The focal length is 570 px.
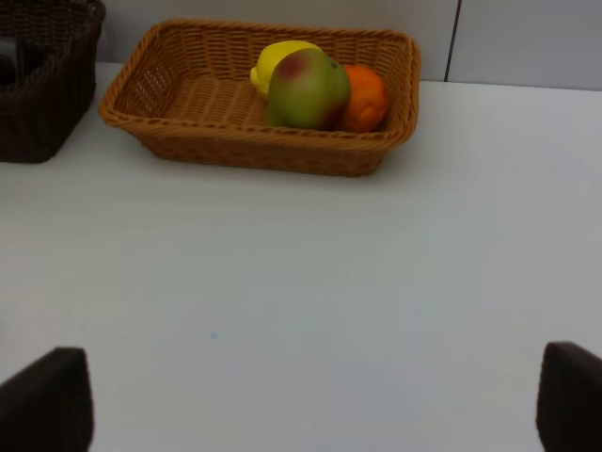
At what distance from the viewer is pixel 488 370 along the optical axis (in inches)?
16.80

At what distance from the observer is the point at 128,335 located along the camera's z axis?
45.0cm

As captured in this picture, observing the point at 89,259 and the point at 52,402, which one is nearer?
the point at 52,402

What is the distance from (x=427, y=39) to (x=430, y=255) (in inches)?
10.98

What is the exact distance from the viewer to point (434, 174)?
57.4 centimetres

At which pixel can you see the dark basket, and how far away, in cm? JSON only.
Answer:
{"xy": [41, 103], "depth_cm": 55.4}

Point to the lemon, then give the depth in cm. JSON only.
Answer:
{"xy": [273, 57], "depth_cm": 60.0}

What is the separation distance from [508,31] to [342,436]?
1.536 feet

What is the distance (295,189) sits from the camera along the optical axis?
1.844 ft

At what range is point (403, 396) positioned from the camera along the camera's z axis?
1.356 ft

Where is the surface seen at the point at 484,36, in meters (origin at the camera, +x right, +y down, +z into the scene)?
(0.200, -0.209, 0.635)

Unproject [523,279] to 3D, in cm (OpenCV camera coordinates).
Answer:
(18.5, 4.4, 48.5)

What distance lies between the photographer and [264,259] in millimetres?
502

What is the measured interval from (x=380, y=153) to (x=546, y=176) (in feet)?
0.575

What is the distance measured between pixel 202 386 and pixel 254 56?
39.6cm

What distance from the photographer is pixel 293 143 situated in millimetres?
521

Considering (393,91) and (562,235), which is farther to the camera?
(393,91)

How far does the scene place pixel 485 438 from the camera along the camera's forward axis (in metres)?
0.392

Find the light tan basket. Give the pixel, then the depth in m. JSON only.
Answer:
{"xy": [253, 155], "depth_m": 0.562}
